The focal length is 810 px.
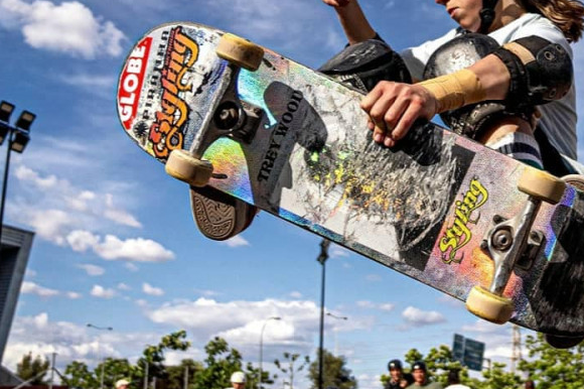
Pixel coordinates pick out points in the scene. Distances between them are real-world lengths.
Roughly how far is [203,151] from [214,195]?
0.16 metres

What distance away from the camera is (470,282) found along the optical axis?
2635 mm

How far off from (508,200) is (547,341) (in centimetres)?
55

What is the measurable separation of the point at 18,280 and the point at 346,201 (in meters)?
48.7

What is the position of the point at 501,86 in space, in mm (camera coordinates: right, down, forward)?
(645, -334, 2477)

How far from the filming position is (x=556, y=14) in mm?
2914

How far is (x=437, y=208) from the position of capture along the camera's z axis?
2.73m

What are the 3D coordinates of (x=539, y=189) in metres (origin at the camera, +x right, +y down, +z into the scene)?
(0.76, -0.02, 2.43)

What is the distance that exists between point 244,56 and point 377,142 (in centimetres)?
54

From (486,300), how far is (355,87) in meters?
0.93

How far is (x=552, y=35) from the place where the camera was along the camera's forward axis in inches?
104

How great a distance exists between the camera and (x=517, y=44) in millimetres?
2567

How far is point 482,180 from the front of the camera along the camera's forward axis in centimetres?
267

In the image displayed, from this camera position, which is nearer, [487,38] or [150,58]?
[487,38]

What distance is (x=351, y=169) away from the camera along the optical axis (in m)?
2.90

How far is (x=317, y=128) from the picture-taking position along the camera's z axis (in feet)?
9.70

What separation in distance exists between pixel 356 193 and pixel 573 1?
108 cm

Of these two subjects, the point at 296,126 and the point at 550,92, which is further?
the point at 296,126

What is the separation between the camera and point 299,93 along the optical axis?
9.78 feet

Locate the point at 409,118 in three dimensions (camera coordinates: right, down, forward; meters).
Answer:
(0.33, -0.22, 2.31)
